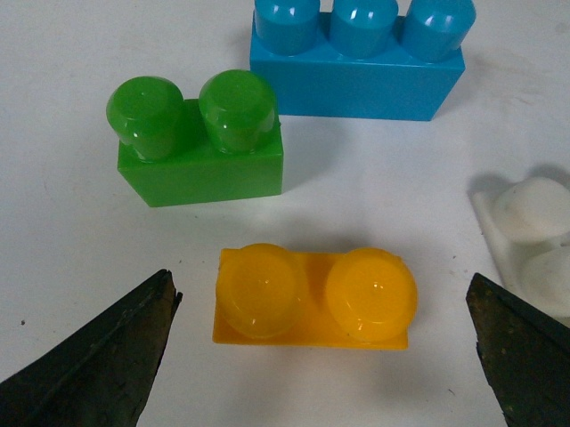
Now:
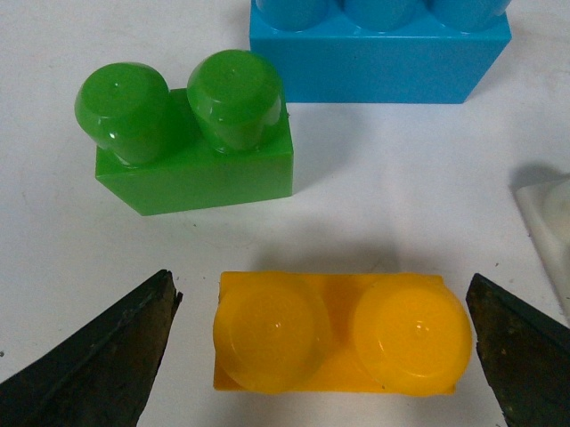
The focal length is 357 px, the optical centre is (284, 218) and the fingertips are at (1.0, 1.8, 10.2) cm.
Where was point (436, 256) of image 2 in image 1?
[403, 248]
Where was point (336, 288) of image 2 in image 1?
[315, 267]
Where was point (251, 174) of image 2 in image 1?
[247, 172]
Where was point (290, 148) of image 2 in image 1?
[281, 151]
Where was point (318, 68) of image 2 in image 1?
[307, 87]
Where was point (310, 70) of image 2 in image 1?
[300, 88]
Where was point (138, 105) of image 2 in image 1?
[159, 110]
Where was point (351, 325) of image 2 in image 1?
[325, 289]
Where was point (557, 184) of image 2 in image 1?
[504, 191]
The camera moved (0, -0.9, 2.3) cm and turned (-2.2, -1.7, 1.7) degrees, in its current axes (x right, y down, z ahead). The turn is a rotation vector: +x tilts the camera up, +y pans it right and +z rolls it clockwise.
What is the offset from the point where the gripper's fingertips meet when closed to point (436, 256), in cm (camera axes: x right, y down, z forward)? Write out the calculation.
In image 1: (403, 248)
Lens distortion: small
With the camera's turn undone = (403, 248) rotated by (2.2, 1.7, -1.7) degrees = (415, 231)
Parallax in y = 231 - 256 = -25 px
Pixels from centre = 231 - 218 = 13 px
Depth = (focal length × move down - pixels from centre × move ahead) / parallax = (357 × (-0.9) - 13 × 2.3) / (-25) = (-321.3 - 29.9) / (-25) = -351.2 / (-25) = 14.0 cm
Right of the camera = (x - centre x) × depth / focal length = (436 - 284) × 14.0 / 357 = 6.0 cm
Down from the camera = (y - centre y) × depth / focal length = (256 - 218) × 14.0 / 357 = 1.5 cm
From the fingertips = (right, down, depth) - fingertips = (6.0, 1.5, 14.0) - (1.0, 1.8, 10.2) = (5.0, -0.3, 3.8) cm
If I closed now, would that point be between the fingertips? no
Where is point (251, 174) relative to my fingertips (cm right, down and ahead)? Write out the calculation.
In image 1: (247, 172)
Lens distortion: small
With the camera's turn undone = (247, 172) rotated by (2.2, 1.7, -1.7) degrees = (256, 159)
Parallax in y = 159 - 174 = -15 px
Pixels from centre = 159 - 218 = -59 px
Depth = (focal length × move down - pixels from centre × move ahead) / parallax = (357 × (-0.9) - (-59) × 2.3) / (-15) = (-321.3 - (-135.7)) / (-15) = -185.6 / (-15) = 12.4 cm
Right of the camera = (x - centre x) × depth / focal length = (251 - 284) × 12.4 / 357 = -1.1 cm
Down from the camera = (y - centre y) × depth / focal length = (174 - 218) × 12.4 / 357 = -1.5 cm
From the fingertips = (right, down, depth) - fingertips = (-1.1, -1.5, 12.4) - (1.0, 1.8, 10.2) = (-2.1, -3.3, 2.2) cm
If I closed now, would that point be between the fingertips? no
